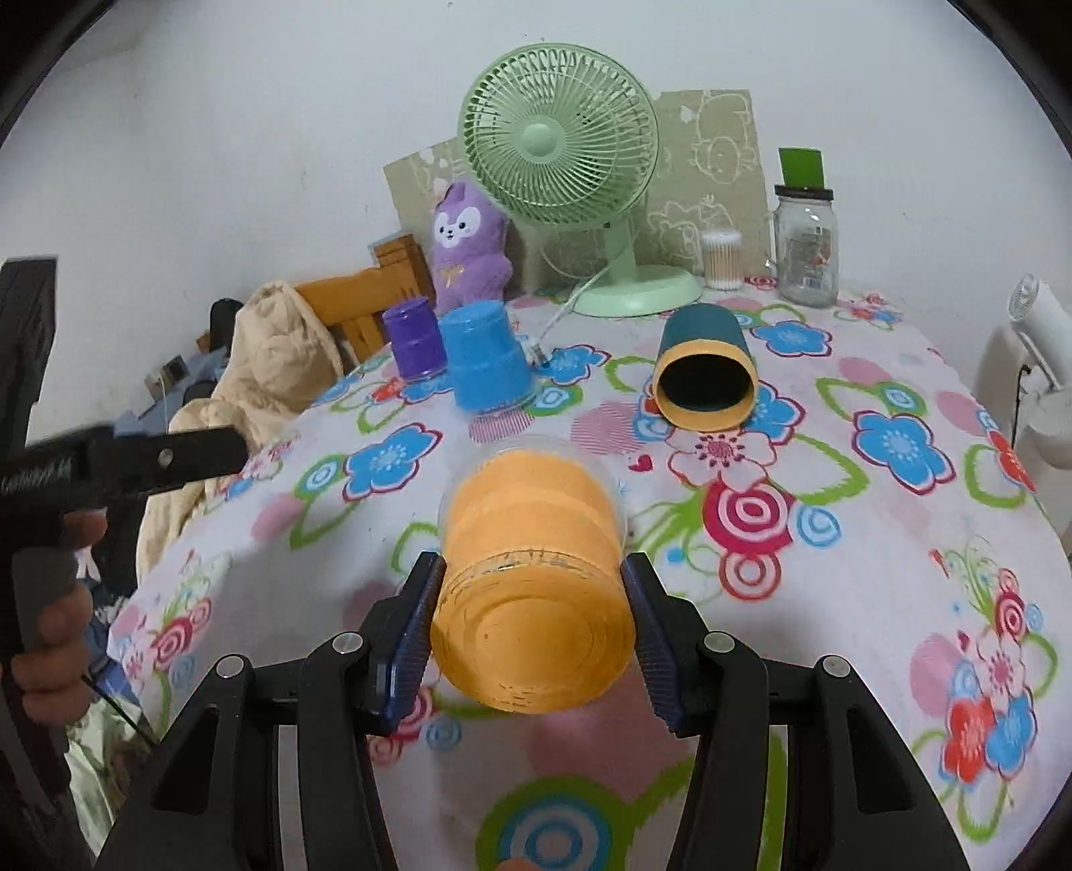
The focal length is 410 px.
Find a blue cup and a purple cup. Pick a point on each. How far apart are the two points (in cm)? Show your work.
Blue cup: at (493, 376), depth ≈ 30.0 cm
Purple cup: at (411, 321), depth ≈ 39.1 cm
Offset in the image plane ≈ 12.3 cm
Depth offset = 39.1 - 30.0 = 9.1 cm
Distance = √(offset in the image plane² + depth offset²) = √(12.3² + 9.1²) = 15.3 cm
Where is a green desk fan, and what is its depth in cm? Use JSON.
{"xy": [556, 125], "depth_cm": 29.2}
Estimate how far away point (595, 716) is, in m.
0.131
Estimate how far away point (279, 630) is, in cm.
19.4
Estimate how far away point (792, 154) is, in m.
0.286
